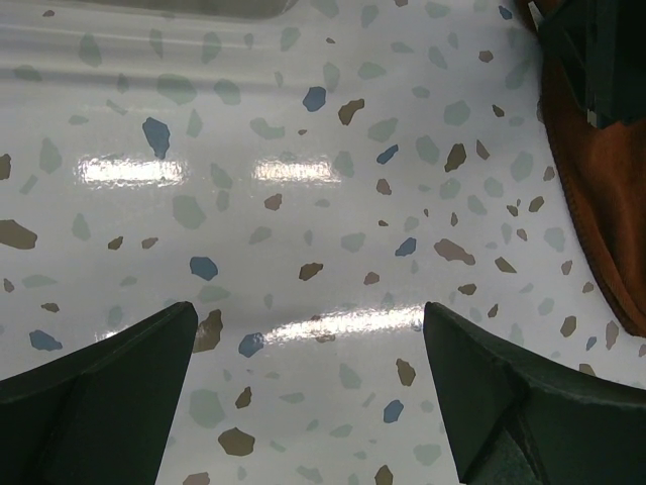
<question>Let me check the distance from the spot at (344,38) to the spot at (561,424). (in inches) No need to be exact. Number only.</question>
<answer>9</answer>
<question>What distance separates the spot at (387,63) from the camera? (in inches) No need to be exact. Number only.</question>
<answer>9</answer>
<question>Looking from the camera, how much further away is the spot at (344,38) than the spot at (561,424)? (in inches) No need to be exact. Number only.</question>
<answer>6</answer>
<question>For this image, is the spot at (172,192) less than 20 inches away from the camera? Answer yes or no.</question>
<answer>yes</answer>
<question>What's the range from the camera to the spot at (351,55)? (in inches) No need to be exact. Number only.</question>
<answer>9</answer>
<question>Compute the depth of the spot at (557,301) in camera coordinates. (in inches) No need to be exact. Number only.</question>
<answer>11</answer>
